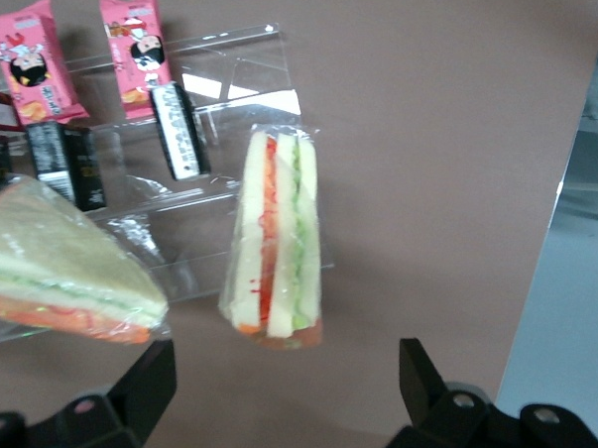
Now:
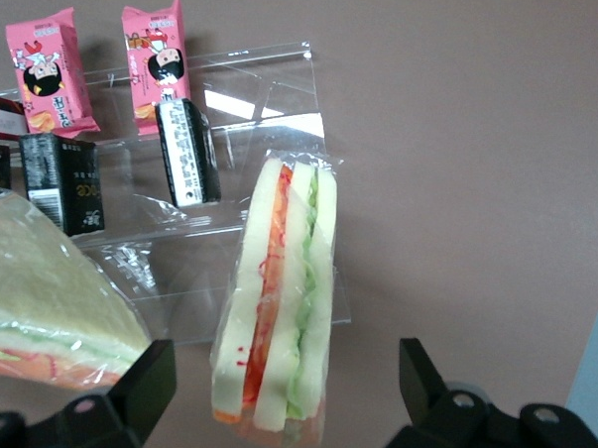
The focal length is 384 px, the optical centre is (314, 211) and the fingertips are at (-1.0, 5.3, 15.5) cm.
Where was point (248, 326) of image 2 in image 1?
[255, 264]
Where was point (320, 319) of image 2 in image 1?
[312, 256]
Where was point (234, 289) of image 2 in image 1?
[240, 239]
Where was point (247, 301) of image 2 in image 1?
[252, 246]
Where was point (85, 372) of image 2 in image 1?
[115, 323]
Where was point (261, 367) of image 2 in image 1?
[269, 294]
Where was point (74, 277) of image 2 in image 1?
[96, 244]
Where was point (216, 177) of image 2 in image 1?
[206, 152]
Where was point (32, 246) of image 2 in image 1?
[58, 220]
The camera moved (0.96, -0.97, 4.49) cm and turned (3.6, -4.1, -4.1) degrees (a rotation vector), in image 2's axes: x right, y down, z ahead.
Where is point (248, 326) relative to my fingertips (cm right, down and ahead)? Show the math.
In image 1: (255, 264)
Lens distortion: small
Corrected for the turn = (255, 264) rotated by (-3.6, 4.1, 4.1) degrees = (278, 285)
Shift in y = 285 - 326 = -41 px
Pixels from centre = 285 - 211 = 74 px
Depth = (focal length × move down - pixels from centre × move ahead) / shift = (384 × (-0.97) - 74 × 4.49) / (-41) = (-372.48 - 332.26) / (-41) = -704.74 / (-41) = 17.2 cm
Right of the camera = (x - centre x) × depth / focal length = (248 - 314) × 17.2 / 384 = -3.0 cm
Down from the camera = (y - centre y) × depth / focal length = (326 - 211) × 17.2 / 384 = 5.2 cm
From the fingertips = (right, down, depth) - fingertips = (-3.0, 5.2, 17.2) - (-1.0, 5.3, 15.5) = (-2.0, -0.1, 1.7) cm
If I closed now, would that point be between the fingertips? no
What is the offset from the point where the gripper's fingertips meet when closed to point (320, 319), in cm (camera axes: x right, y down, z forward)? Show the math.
In image 1: (312, 256)
Lens distortion: small
Corrected for the turn = (312, 256) rotated by (-3.6, 4.1, 4.1) degrees = (335, 281)
Shift in y = 281 - 319 = -38 px
Pixels from centre = 281 - 211 = 70 px
Depth = (focal length × move down - pixels from centre × move ahead) / shift = (384 × (-0.97) - 70 × 4.49) / (-38) = (-372.48 - 314.3) / (-38) = -686.78 / (-38) = 18.1 cm
Right of the camera = (x - centre x) × depth / focal length = (320 - 314) × 18.1 / 384 = 0.3 cm
Down from the camera = (y - centre y) × depth / focal length = (319 - 211) × 18.1 / 384 = 5.1 cm
From the fingertips = (right, down, depth) - fingertips = (0.3, 5.1, 18.1) - (-1.0, 5.3, 15.5) = (1.3, -0.2, 2.6) cm
If I closed now, would that point be between the fingertips? no
